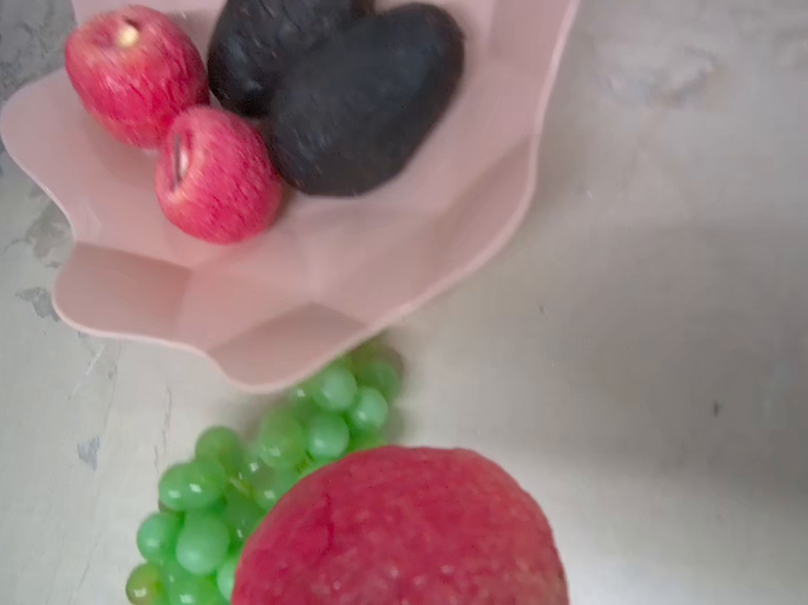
Sliding the apple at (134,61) over to the bowl at (266,303) would move it in the image in this vertical direction: down.
Since the apple won't move, the bowl at (266,303) must go to the left in the image to meet it.
